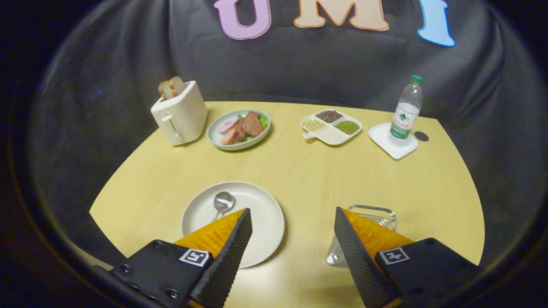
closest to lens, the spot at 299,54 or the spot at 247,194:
The spot at 247,194.
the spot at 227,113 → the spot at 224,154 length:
218 millimeters.
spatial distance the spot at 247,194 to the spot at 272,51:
635 millimeters.
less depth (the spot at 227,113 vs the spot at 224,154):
The spot at 224,154.
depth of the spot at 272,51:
619 millimeters.
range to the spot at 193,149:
549 millimeters.
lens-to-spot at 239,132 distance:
543 millimeters.
